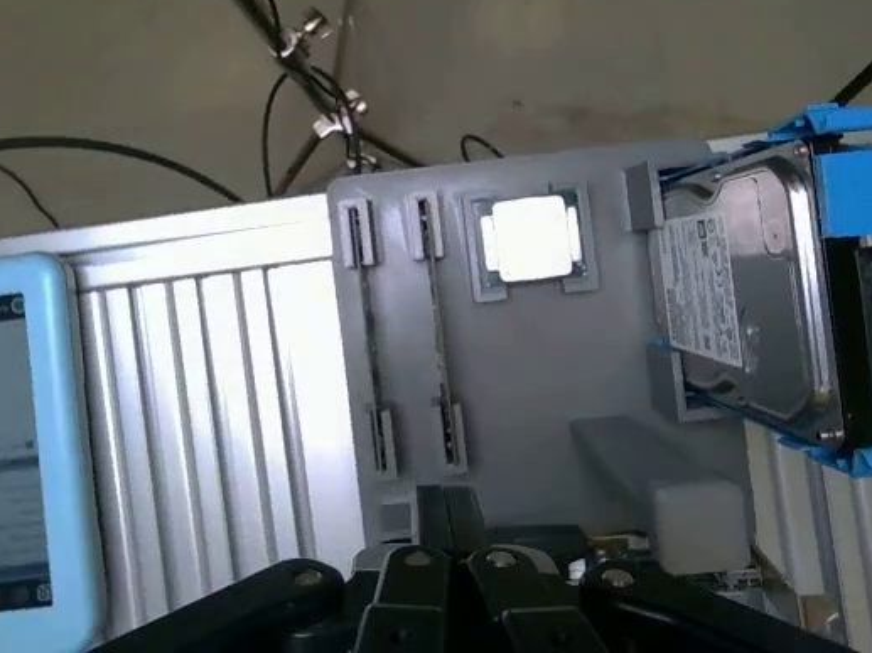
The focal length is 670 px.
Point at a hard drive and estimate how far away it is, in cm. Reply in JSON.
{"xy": [748, 272], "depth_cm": 24.3}
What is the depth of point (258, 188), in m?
1.24
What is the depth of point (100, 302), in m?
0.38
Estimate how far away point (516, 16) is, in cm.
122.0
